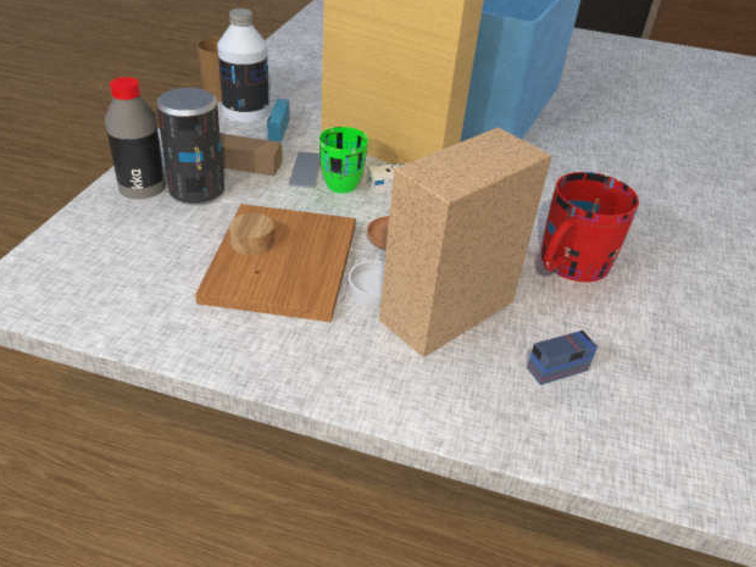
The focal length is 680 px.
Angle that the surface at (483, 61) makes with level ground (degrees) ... 90
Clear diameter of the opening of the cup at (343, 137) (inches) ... 2.2
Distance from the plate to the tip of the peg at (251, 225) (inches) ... 0.9
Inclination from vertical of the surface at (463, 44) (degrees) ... 1
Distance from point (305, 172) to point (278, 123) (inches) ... 3.6
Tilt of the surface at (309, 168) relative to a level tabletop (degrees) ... 0
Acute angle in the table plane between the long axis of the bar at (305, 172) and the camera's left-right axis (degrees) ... 87
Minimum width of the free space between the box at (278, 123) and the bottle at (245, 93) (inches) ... 0.7
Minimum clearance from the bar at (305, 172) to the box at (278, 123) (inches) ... 1.4
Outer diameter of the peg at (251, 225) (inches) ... 1.8
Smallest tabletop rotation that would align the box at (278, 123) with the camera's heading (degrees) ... 0
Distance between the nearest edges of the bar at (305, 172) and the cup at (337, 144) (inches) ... 0.5
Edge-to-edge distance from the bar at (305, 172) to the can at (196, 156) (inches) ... 3.1
